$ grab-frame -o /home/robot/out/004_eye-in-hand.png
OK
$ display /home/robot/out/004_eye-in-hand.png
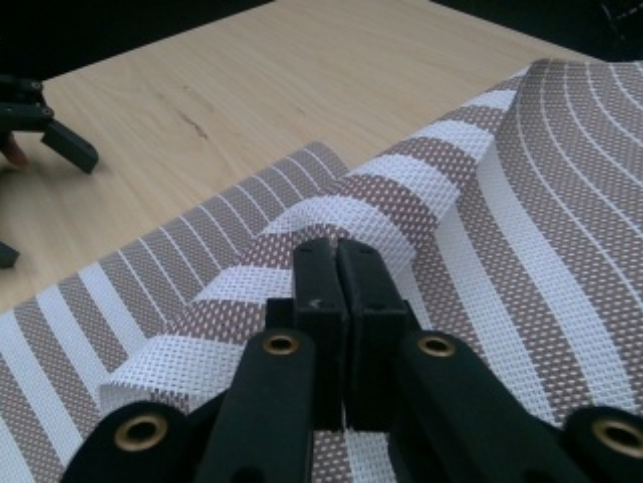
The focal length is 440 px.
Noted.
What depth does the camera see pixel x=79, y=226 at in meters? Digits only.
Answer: 0.286
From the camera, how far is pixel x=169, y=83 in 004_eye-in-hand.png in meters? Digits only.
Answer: 0.402
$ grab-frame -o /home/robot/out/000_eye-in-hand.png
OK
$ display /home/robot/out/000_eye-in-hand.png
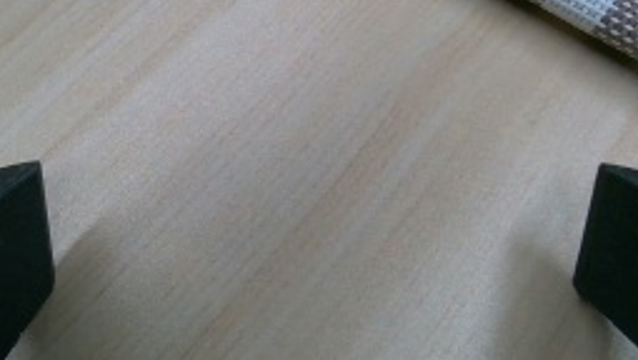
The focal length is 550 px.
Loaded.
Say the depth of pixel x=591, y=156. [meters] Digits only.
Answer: 0.115
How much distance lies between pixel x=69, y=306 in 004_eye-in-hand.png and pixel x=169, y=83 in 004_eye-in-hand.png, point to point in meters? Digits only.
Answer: 0.264
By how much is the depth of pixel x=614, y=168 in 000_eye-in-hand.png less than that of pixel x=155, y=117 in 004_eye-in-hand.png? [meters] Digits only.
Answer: 0.281
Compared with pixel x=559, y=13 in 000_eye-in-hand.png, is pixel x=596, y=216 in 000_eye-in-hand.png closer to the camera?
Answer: Yes
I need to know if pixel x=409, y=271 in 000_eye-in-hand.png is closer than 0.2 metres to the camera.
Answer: Yes
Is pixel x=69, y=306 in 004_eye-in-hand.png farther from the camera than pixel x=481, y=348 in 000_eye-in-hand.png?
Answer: Yes
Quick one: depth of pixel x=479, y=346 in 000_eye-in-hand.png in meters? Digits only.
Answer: 0.098
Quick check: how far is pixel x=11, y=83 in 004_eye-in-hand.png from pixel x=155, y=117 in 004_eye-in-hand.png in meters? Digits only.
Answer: 0.108
